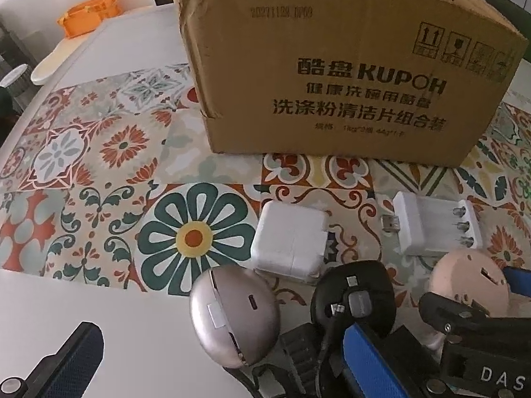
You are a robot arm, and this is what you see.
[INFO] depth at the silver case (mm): 154
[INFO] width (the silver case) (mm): 49
